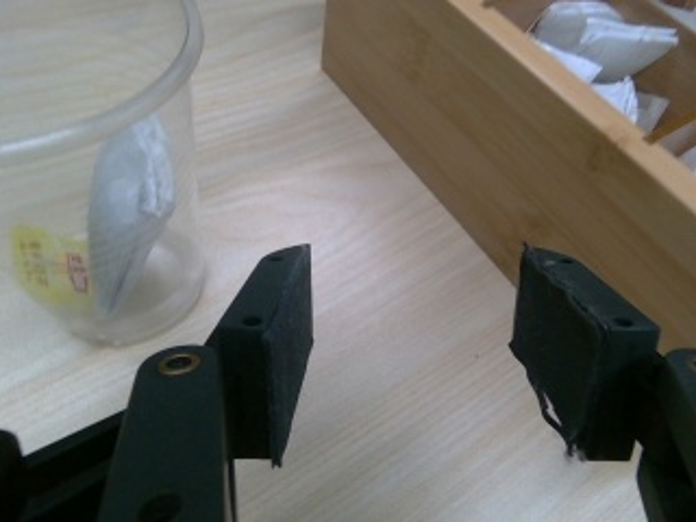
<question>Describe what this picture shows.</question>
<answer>Two black gripper fingers reach over a pale wood-grain table, with a clear plastic cup holding a packet and a yellow tag on the left and a wooden box of white packets on the right.</answer>
<question>Of the spot at pixel (x=29, y=35) and the spot at pixel (x=122, y=401), which lies nearer to the camera? Answer in a sentence.</question>
<answer>Of the spot at pixel (x=29, y=35) and the spot at pixel (x=122, y=401), the camera is closer to the spot at pixel (x=29, y=35).</answer>
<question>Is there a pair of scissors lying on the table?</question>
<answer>No, there isn't.</answer>
<question>How far is the cup located at (x=55, y=164) located from the box wall located at (x=568, y=185)? Answer in a sentence.</question>
<answer>Going straight from the cup located at (x=55, y=164) to the box wall located at (x=568, y=185) covers 13.3 cm.</answer>
<question>What's the range from the camera to the cup located at (x=55, y=164)? Answer in a sentence.</question>
<answer>The scene depth at the cup located at (x=55, y=164) is 8.0 cm.</answer>
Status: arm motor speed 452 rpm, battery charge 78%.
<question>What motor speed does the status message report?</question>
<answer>The reported arm motor speed is 452 rpm.</answer>
<question>Estimate how far from the lens the box wall located at (x=568, y=185) is. Answer in a sentence.</question>
<answer>The box wall located at (x=568, y=185) is at a depth of 14.4 cm.</answer>
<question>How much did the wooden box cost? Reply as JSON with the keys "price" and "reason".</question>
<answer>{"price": null, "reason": "The photo doesn't show what the box cost."}</answer>
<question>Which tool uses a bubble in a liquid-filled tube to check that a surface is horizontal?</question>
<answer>A spirit level.</answer>
